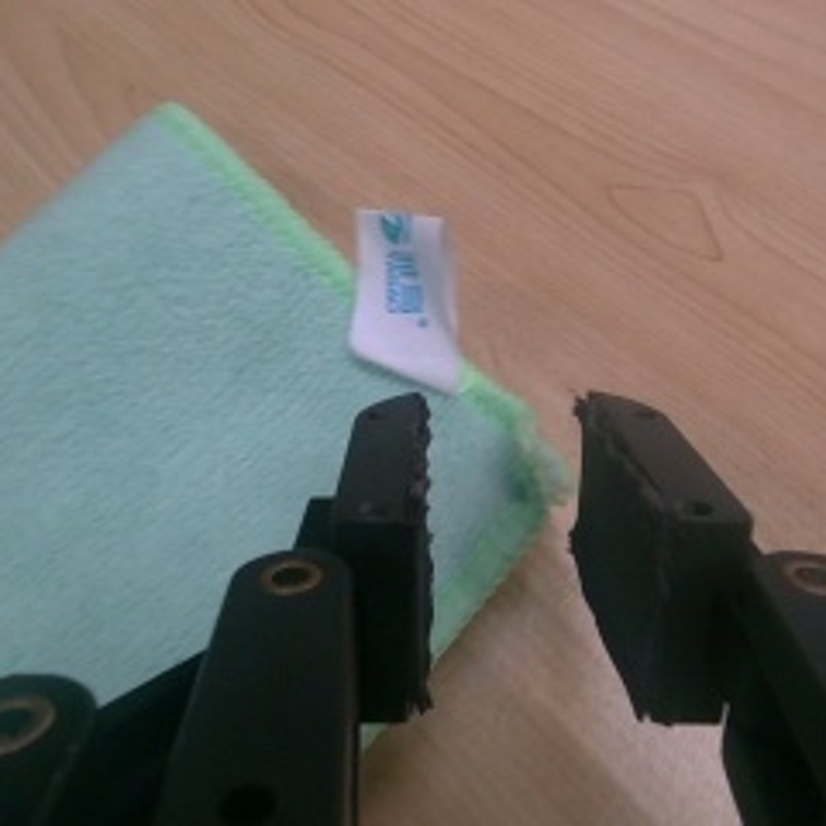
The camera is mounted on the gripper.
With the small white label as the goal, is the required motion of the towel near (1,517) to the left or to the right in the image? right
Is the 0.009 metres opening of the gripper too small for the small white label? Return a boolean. true
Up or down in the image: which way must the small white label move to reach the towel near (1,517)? down
